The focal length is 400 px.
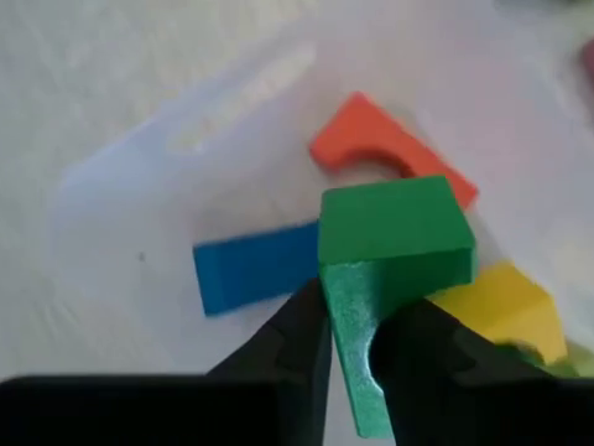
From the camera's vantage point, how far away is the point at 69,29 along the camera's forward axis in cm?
20.8

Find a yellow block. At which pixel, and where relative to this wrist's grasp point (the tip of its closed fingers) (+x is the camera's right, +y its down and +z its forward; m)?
[503,311], offset (0.054, 0.011, 0.025)

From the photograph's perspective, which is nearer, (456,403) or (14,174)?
(456,403)

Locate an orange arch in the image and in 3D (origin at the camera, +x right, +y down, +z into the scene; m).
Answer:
(390, 139), at (0.039, -0.035, 0.167)

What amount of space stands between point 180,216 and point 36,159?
0.082 meters

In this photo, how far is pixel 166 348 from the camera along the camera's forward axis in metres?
0.200

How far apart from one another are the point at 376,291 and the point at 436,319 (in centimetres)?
1.3

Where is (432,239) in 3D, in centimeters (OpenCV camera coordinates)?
(2.8, 0.3, 8.1)

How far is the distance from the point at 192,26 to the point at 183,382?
0.656 feet

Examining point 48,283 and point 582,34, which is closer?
point 582,34

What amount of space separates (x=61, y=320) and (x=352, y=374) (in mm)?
178

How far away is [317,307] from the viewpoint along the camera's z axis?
0.079 meters

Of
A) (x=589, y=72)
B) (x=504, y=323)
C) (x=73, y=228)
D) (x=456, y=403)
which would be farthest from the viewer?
(x=73, y=228)

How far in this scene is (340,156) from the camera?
0.173 m

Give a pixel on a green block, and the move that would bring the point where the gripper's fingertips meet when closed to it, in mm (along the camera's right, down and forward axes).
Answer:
(394, 236), offset (4, -16, -25)

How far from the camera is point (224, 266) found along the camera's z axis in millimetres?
171

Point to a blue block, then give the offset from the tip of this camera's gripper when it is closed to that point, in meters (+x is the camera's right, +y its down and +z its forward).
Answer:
(249,265), offset (-0.035, -0.001, 0.060)

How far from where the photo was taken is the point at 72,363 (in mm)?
208

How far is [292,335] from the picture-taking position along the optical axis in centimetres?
6.8

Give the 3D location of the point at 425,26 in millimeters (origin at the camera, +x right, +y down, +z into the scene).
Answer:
(59, -90, 182)

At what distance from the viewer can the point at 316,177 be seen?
18.9 centimetres
